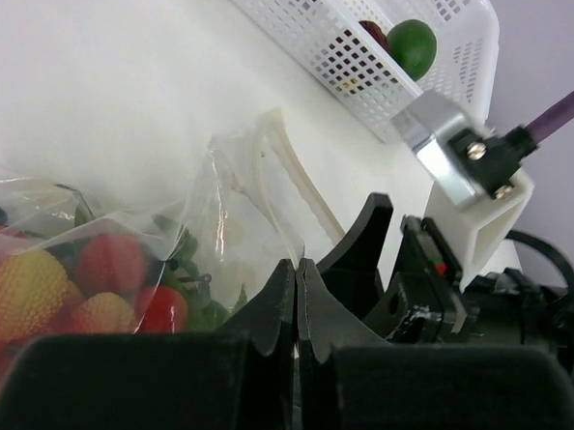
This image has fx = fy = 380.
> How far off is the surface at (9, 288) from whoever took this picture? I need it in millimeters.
about 193 mm
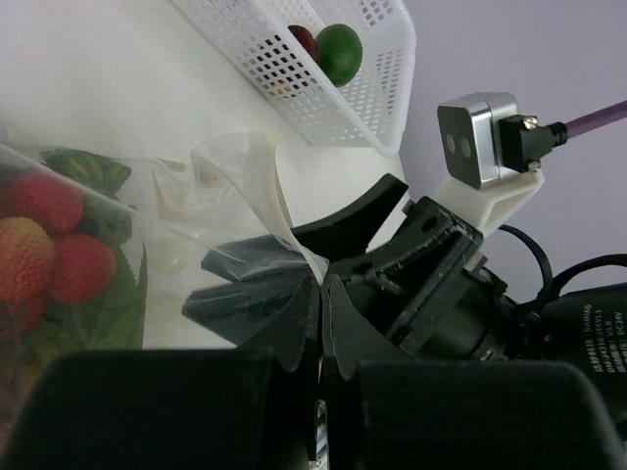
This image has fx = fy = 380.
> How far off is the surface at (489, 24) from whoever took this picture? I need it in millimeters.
about 582 mm
